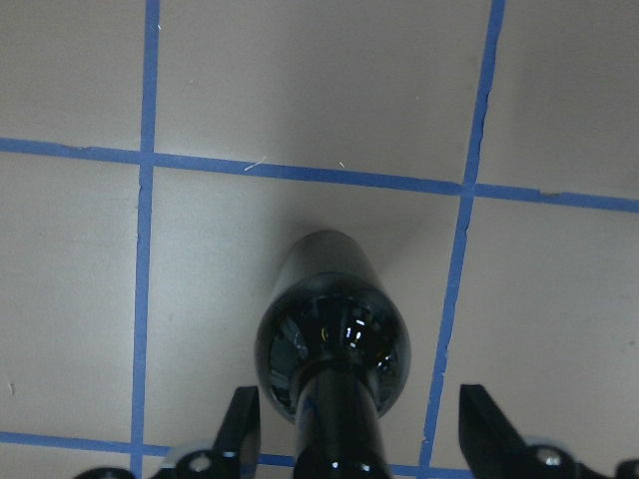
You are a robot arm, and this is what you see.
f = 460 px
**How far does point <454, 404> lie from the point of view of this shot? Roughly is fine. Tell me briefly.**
Close to 38 cm.

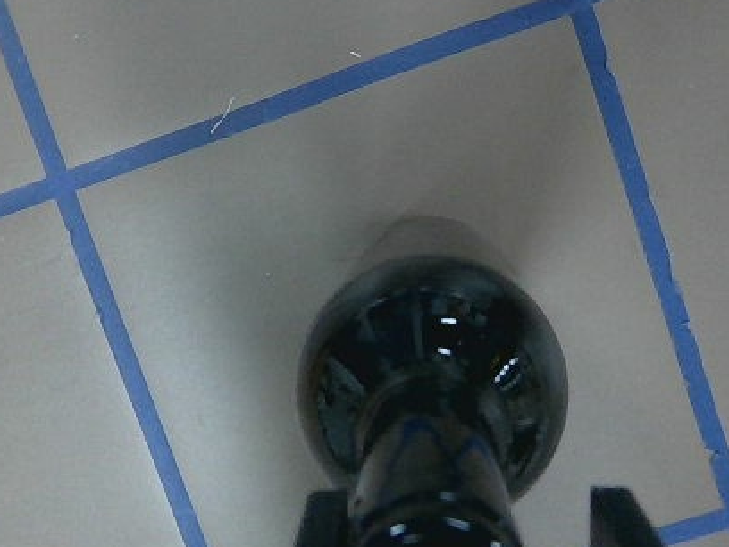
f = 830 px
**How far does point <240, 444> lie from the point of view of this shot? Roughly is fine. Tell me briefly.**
Close to 39 cm.

